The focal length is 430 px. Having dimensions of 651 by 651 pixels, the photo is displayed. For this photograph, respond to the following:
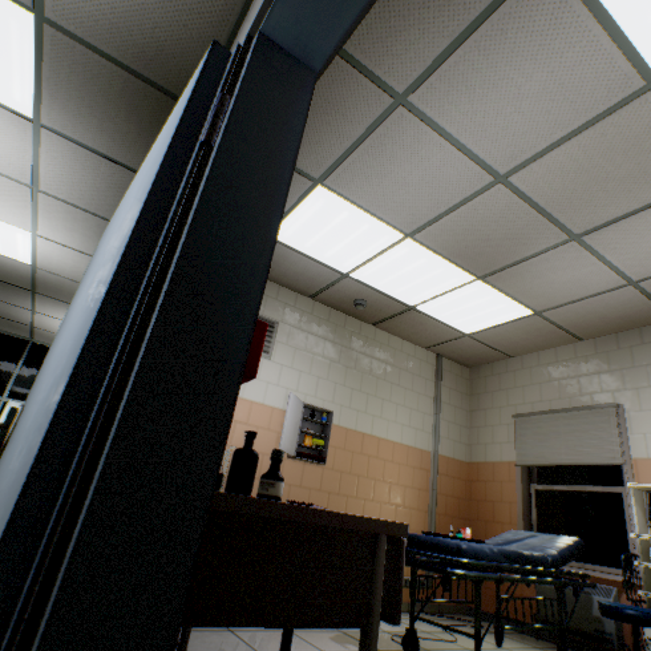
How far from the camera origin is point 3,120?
343 centimetres

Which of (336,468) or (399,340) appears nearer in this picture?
(336,468)

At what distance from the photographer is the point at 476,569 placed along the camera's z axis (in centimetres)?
346

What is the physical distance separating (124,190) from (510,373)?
5.31 m

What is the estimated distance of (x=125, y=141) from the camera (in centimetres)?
341

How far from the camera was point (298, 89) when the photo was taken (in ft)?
4.08

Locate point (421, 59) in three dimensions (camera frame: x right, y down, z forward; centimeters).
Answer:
(56, -154, 242)

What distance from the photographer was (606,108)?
250 cm

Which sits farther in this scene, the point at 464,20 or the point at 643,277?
the point at 643,277

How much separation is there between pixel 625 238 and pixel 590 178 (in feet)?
2.77

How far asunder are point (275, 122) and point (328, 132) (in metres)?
2.02

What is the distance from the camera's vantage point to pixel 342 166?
3274 mm

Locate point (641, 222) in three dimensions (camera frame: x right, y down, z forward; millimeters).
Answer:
(2506, -818, 3280)

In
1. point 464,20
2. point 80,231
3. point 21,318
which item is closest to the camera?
point 464,20

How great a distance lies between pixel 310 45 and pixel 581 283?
12.9 ft

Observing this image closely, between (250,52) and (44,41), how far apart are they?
2.41 metres

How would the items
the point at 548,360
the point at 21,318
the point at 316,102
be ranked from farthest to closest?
the point at 21,318, the point at 548,360, the point at 316,102

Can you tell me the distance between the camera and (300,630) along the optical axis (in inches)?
136

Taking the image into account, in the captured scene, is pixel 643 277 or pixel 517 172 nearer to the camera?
pixel 517 172

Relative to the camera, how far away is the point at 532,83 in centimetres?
244

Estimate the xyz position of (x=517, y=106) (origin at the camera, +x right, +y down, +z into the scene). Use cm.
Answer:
(119, -136, 259)

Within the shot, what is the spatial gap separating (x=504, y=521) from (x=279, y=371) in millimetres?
3441

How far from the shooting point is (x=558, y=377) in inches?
211
